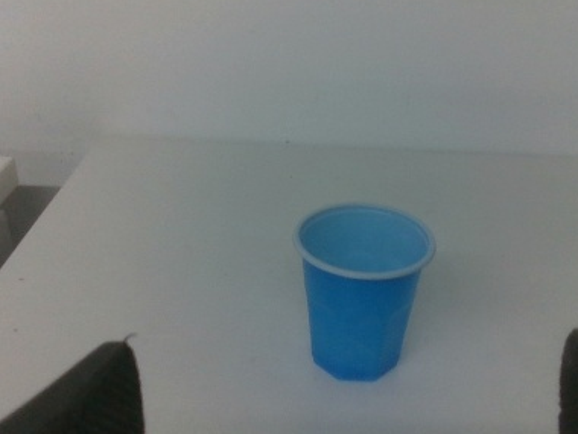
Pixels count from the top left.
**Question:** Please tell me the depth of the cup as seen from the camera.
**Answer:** 326 millimetres

